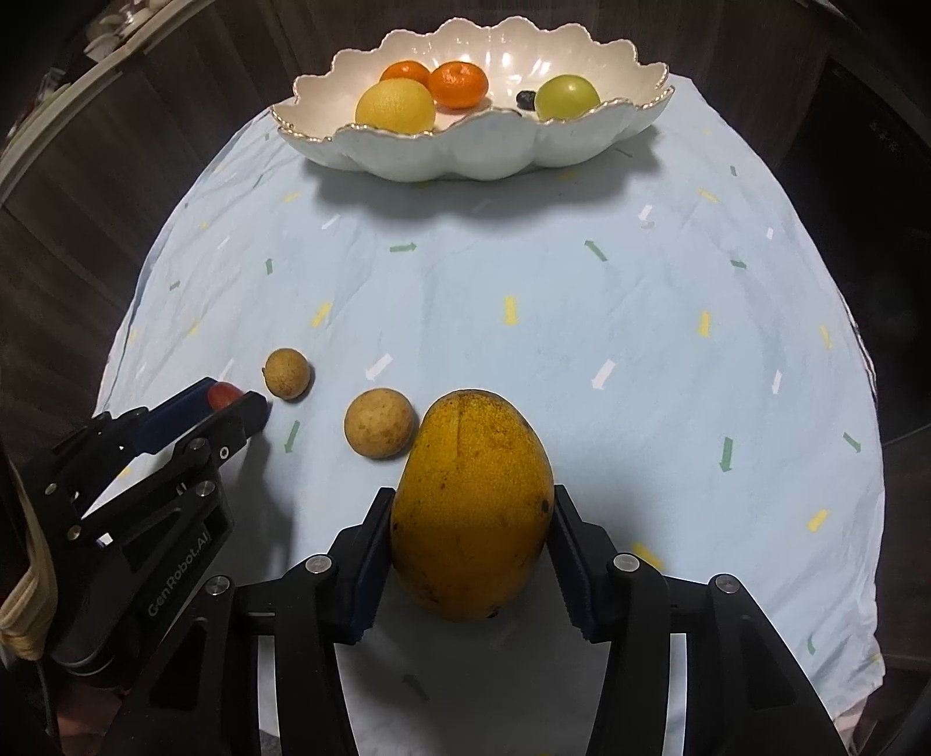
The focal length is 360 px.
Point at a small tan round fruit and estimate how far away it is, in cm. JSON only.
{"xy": [379, 416], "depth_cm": 12.4}
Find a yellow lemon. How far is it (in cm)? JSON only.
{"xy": [399, 106], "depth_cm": 16.1}
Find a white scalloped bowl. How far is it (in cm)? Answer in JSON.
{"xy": [489, 143], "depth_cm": 13.0}
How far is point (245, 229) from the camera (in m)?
0.20
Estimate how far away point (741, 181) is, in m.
0.17
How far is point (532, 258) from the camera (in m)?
0.17
